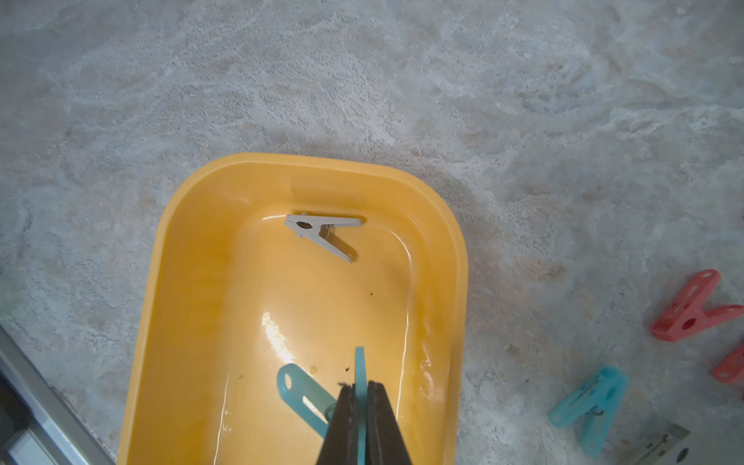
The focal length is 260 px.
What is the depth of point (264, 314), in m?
0.19
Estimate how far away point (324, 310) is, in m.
0.19
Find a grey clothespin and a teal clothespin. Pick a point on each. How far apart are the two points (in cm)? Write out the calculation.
Grey clothespin: at (322, 231), depth ≈ 19.4 cm
Teal clothespin: at (302, 392), depth ≈ 18.7 cm
Gap in the image plane ≈ 10.8 cm
Depth gap = 19.4 − 18.7 = 0.7 cm
Total distance = √(gap in the image plane² + depth gap²) = √(10.8² + 0.7²) = 10.8 cm
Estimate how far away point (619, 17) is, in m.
0.21
